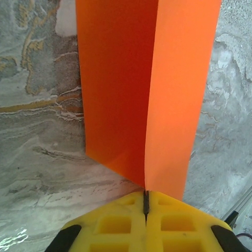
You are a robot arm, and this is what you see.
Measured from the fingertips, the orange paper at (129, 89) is 2.1 inches away.
